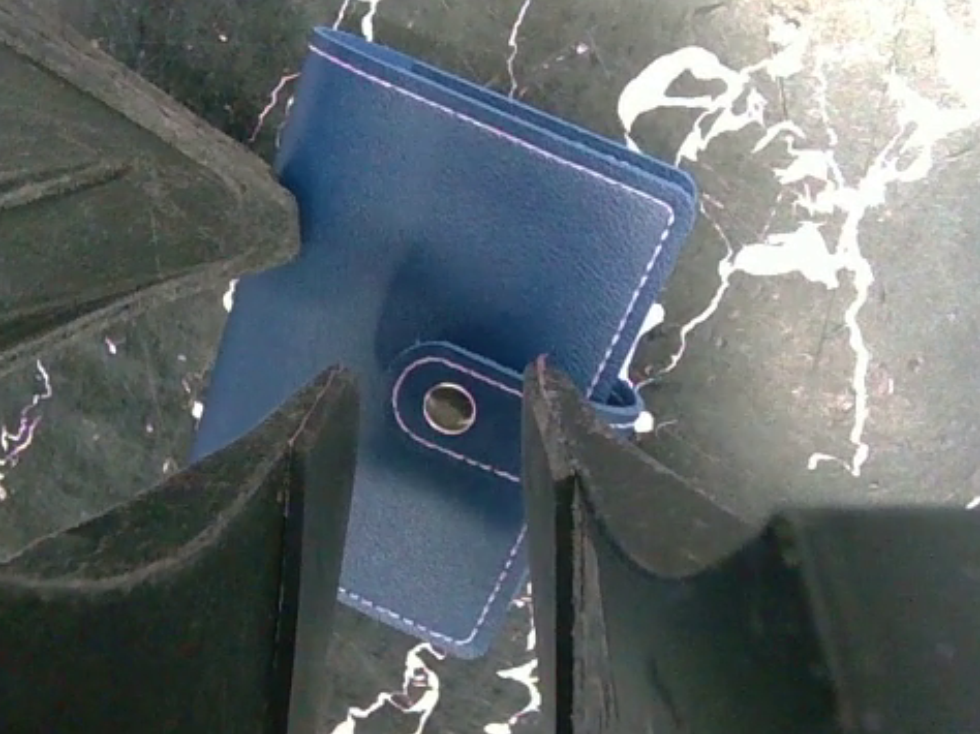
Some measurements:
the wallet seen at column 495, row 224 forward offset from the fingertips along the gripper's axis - 2.5 centimeters.
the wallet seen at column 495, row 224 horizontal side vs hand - Right.
